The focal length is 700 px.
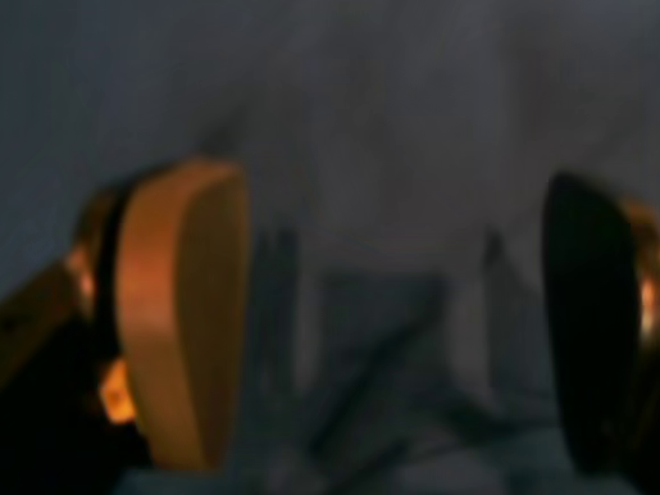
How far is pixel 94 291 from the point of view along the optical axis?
8.4 centimetres

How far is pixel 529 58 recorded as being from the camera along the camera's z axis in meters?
0.177

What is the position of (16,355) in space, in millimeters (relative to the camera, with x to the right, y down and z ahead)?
(-32, 11, 74)

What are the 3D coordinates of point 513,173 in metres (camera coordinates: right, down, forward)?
(0.047, -0.019, 0.178)

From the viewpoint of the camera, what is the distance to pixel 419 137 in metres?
0.184

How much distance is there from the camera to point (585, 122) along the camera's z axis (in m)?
0.174

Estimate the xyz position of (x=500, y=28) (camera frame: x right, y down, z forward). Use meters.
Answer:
(0.044, -0.055, 0.178)

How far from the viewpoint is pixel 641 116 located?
170mm

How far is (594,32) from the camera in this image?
17.3 centimetres

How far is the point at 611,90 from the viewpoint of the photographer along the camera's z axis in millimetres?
172

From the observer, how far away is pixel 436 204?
7.18 inches

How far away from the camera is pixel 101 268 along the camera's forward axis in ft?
0.280
